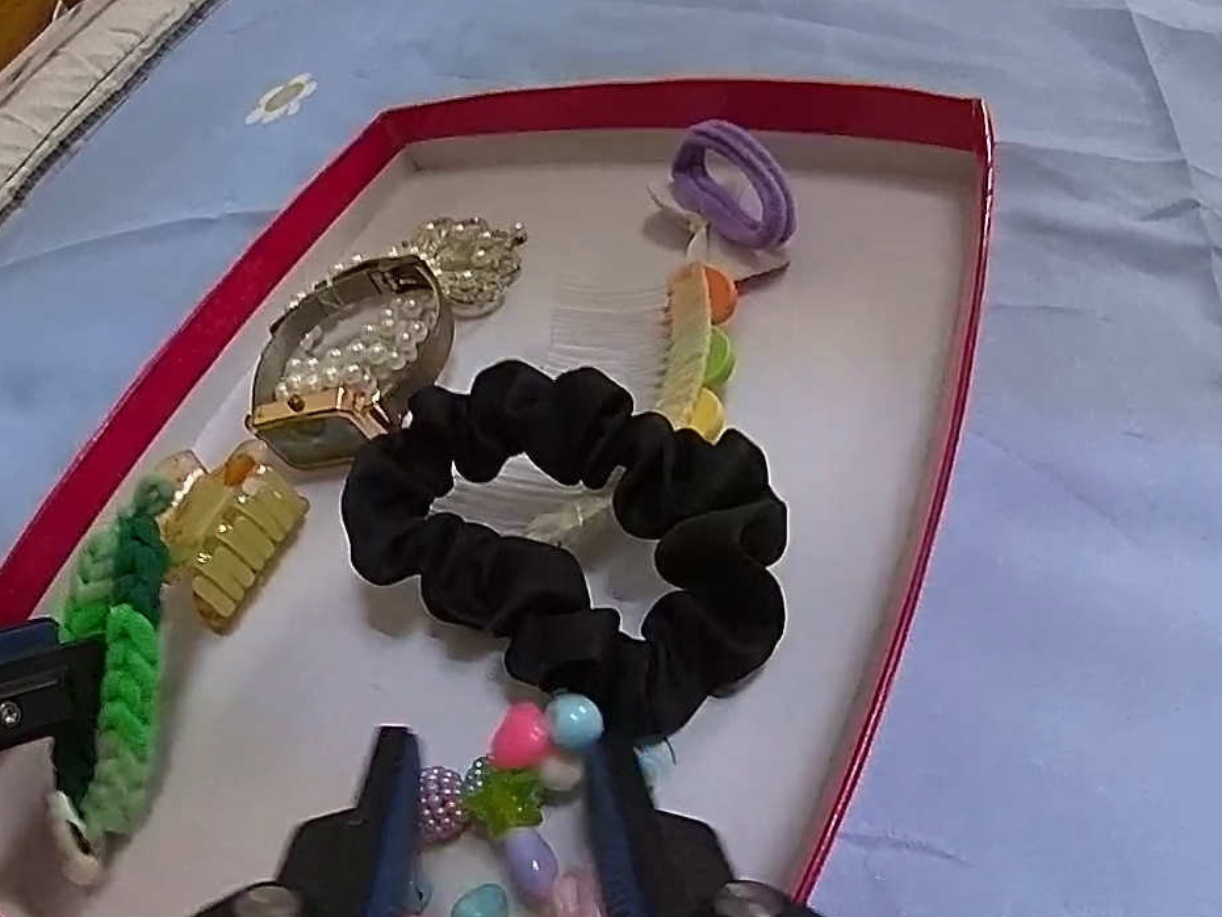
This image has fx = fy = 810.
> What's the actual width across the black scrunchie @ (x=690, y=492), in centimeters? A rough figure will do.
5
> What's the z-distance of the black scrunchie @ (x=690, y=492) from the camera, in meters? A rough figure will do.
0.13
